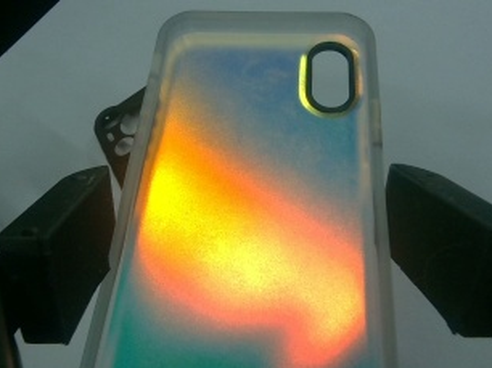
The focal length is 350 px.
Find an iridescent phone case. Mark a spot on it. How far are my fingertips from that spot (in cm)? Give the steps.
Where the fingertips would meet: pixel (250, 213), depth ≈ 11.2 cm
Iridescent phone case: pixel (243, 301), depth ≈ 8.1 cm
Ahead = object depth − fingertip depth = 8.1 − 11.2 = -3.1 cm
Right of the fingertips ≈ -0.4 cm
Down from the fingertips ≈ 1.9 cm
Straight-line distance = √(ahead² + right² + down²) = √((-3.1)² + (-0.4)² + 1.9²) = 3.7 cm
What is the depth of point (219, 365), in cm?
7.6
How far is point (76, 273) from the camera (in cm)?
7.5
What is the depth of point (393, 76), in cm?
23.4
